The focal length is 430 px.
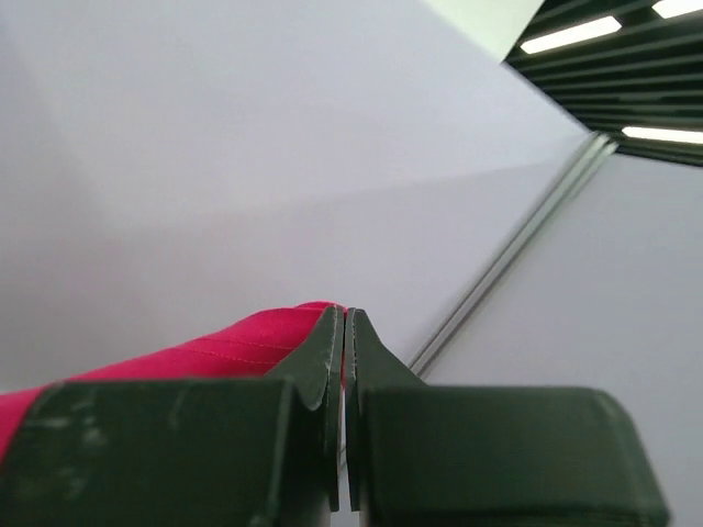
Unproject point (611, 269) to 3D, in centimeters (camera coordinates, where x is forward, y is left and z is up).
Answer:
(64.4, -39.0, -1.0)

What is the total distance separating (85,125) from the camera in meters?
0.65

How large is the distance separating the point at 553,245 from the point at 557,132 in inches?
7.70

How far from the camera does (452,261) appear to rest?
78.0 cm

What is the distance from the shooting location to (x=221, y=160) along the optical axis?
68.4cm

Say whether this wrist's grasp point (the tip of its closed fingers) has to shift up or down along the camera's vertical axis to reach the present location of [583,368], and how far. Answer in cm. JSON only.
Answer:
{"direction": "down", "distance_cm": 12.9}

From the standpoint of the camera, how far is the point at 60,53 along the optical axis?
617mm

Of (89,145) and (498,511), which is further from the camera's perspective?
(89,145)

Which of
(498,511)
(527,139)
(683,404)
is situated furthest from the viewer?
(527,139)

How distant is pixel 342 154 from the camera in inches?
27.72

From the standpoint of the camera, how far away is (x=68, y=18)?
60.7 cm

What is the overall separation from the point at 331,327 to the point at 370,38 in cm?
65.1

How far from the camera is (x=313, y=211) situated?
28.51 inches

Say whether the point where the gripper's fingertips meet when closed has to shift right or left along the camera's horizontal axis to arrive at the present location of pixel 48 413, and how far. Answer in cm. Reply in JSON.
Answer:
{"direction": "left", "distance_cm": 2.1}

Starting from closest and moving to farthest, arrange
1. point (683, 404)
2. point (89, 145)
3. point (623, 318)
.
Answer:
point (683, 404)
point (623, 318)
point (89, 145)

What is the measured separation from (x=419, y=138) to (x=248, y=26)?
31.2 cm

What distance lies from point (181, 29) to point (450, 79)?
1.370 ft

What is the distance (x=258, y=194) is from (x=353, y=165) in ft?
0.53

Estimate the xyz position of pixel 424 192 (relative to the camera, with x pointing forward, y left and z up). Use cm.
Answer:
(73.9, -12.2, 12.1)

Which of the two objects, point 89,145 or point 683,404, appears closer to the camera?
point 683,404

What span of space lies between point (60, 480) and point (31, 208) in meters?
0.81

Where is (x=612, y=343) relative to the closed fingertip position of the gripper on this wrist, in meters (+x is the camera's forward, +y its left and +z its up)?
(0.435, -0.358, -0.092)

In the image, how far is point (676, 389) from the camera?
501 millimetres

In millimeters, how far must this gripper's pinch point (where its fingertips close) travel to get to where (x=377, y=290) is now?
629

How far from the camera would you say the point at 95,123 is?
64.7cm

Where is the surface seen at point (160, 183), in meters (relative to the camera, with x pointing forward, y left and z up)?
(0.682, 0.306, 0.126)

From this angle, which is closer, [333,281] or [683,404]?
[683,404]
